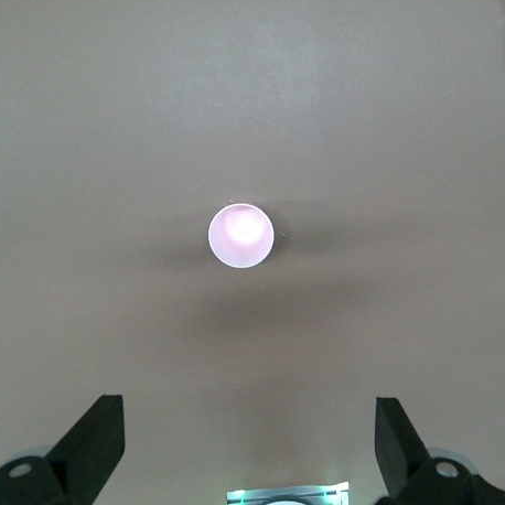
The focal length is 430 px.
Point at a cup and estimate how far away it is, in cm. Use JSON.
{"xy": [240, 236], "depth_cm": 53.7}
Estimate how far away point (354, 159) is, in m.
0.558
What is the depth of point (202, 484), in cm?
68.5
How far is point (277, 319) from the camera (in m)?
0.613
